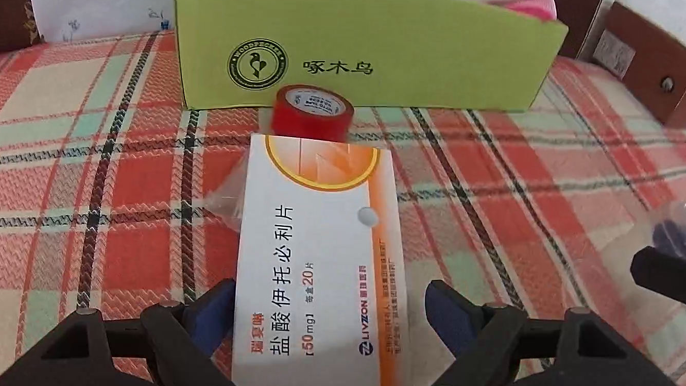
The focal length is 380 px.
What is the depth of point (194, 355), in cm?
7.3
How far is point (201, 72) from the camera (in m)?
0.210
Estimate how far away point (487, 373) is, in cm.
6.6
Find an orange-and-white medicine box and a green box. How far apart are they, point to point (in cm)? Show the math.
Orange-and-white medicine box: pixel (321, 320), depth ~ 12.7 cm
Green box: pixel (376, 45), depth ~ 22.4 cm
Gap across the image ~ 13.9 cm
Depth gap = 22.4 - 12.7 = 9.7 cm
Straight-line distance = sqrt(gap across the image**2 + depth gap**2) = sqrt(13.9**2 + 9.7**2) = 16.9 cm
